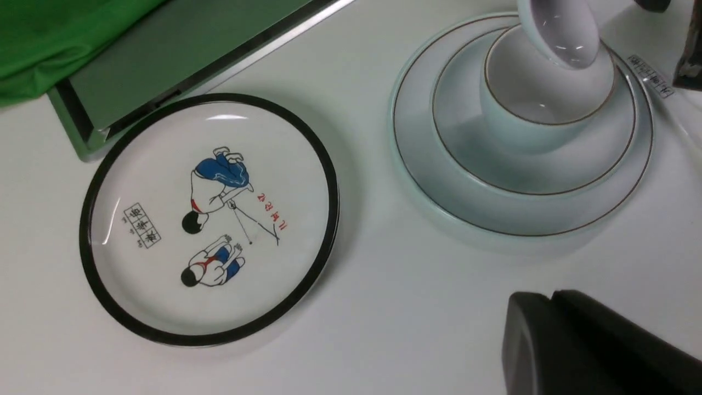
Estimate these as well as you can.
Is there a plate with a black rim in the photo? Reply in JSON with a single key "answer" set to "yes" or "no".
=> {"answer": "yes"}
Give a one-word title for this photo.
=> Tableware
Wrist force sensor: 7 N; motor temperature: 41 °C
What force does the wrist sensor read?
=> 7 N
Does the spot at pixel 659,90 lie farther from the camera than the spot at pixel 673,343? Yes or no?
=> Yes.
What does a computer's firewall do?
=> Filters network traffic
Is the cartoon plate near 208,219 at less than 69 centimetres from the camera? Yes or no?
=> Yes.
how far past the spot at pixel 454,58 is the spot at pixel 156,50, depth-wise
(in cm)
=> 8.8 centimetres, approximately.
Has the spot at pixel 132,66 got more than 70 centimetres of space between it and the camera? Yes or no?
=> No.
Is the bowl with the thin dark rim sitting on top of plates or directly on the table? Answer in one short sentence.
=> The bowl is sitting on top of plates.
